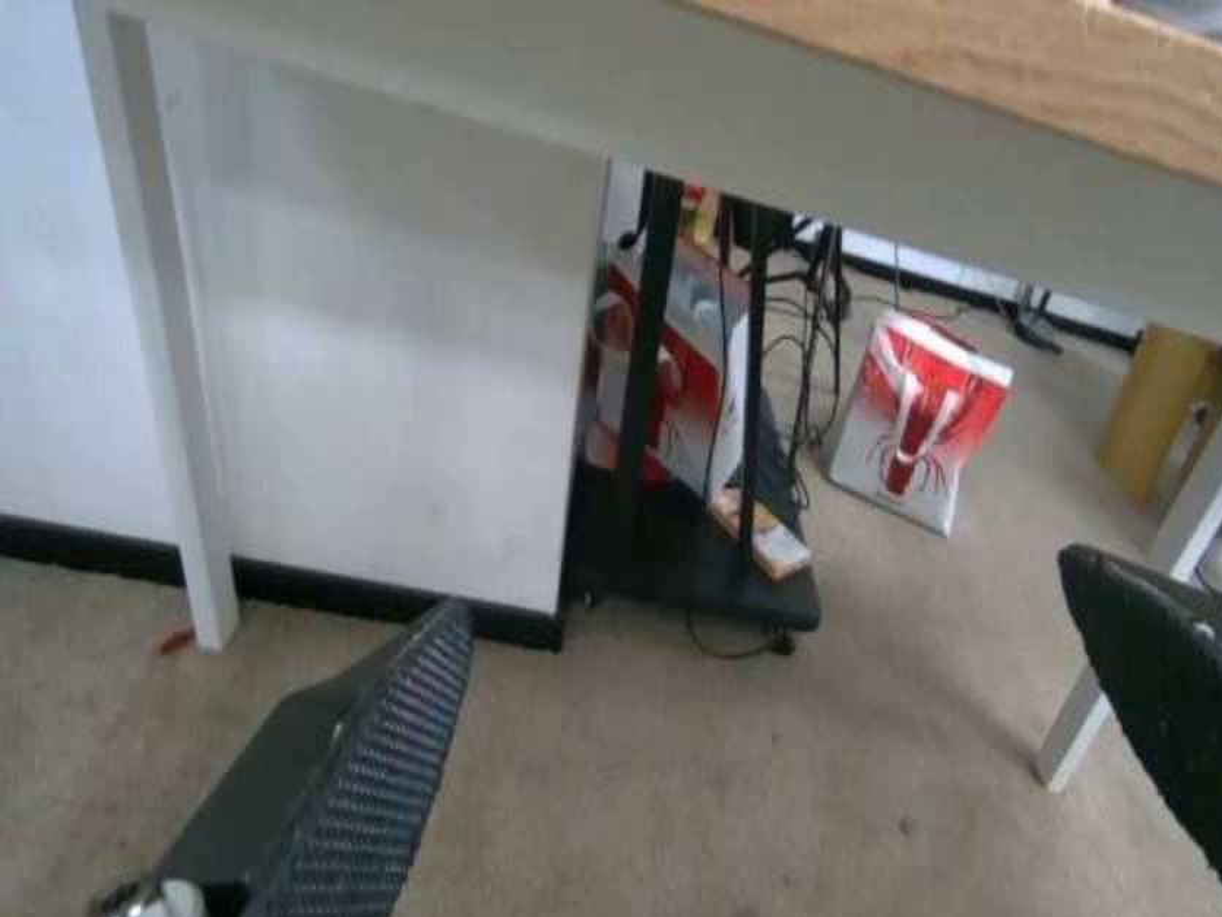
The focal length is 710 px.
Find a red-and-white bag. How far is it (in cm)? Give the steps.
Position in the image: (923, 399)
Edge pixels: (851, 392), (977, 444)
Size in pixels = √((977 − 851)² + (444 − 392)²) = 136 px
Actual size ≈ 26.7 cm
Depth = focal length × actual size ÷ size in pixels = 710 × 26.7 ÷ 136 = 139.4 cm
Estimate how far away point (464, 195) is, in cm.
75.2
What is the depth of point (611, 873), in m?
0.81
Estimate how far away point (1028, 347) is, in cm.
277.2
